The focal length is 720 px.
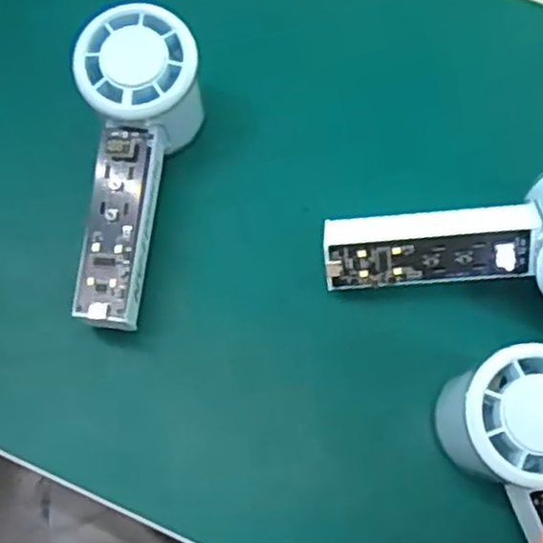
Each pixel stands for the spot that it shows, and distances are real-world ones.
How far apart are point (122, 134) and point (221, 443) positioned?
0.155 meters

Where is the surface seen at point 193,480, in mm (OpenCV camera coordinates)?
(-37, 99, 335)

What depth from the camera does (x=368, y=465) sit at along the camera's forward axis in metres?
0.342

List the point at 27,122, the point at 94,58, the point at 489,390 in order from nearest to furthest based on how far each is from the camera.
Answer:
1. the point at 489,390
2. the point at 94,58
3. the point at 27,122

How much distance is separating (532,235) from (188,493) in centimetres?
19.7

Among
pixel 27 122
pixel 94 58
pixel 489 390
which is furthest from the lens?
pixel 27 122

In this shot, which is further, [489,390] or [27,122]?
[27,122]

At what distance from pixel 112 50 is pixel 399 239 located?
0.161 metres

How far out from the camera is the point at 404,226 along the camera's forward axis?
13.42 inches

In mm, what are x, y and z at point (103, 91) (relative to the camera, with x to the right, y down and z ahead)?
(-79, -84, 342)

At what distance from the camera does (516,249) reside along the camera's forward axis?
331 millimetres

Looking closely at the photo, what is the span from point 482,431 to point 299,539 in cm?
10.1

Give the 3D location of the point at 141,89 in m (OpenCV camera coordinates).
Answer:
(-0.061, -0.085, 0.342)

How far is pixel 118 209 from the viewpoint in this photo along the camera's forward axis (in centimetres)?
34.1

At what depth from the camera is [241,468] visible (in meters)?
0.337

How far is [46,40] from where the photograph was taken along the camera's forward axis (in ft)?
1.397

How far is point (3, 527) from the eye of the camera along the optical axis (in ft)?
3.708

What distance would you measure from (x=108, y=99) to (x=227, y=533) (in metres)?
0.209

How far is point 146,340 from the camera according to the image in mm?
359

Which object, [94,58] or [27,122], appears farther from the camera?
[27,122]

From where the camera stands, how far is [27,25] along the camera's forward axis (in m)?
0.428

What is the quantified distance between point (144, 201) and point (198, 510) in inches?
5.88
